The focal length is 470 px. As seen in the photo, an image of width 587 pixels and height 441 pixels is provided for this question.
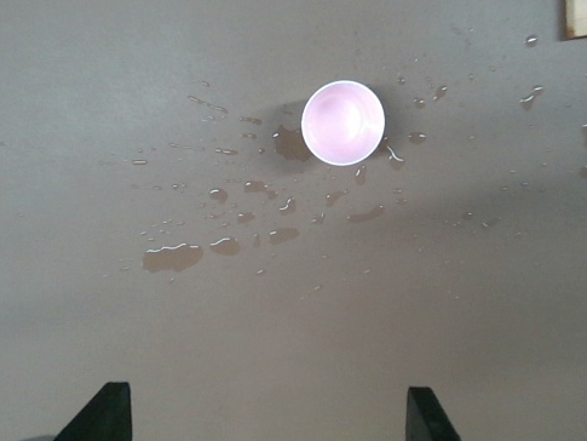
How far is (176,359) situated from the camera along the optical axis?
0.588m

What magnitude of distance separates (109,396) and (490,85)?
1.633 feet

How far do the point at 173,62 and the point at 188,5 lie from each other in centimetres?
5.9

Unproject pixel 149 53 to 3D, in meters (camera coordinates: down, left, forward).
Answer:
(-0.176, 0.152, 0.502)

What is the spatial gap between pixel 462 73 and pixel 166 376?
0.503 metres

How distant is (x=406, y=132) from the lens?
0.520m

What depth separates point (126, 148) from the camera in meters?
0.526

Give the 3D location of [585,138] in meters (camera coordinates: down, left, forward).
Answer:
(-0.091, -0.326, 0.519)

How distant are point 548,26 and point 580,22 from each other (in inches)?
1.13

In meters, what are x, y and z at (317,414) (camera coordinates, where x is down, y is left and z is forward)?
(0.254, -0.032, 0.604)

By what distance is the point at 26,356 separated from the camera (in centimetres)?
58.8

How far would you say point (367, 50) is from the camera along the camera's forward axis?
50.0 centimetres

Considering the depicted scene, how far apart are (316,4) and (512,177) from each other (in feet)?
0.944

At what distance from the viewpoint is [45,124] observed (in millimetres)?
520

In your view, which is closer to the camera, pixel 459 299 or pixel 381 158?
pixel 381 158

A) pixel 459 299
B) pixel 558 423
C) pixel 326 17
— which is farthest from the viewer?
pixel 558 423

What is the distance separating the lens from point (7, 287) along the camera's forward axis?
56.6 centimetres

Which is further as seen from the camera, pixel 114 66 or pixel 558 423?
pixel 558 423

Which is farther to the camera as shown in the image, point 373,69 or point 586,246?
point 586,246

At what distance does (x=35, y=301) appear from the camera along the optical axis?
57.0 cm

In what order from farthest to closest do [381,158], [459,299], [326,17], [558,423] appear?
[558,423]
[459,299]
[381,158]
[326,17]

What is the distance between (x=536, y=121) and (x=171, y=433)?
59.0 cm

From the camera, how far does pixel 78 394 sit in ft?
1.969
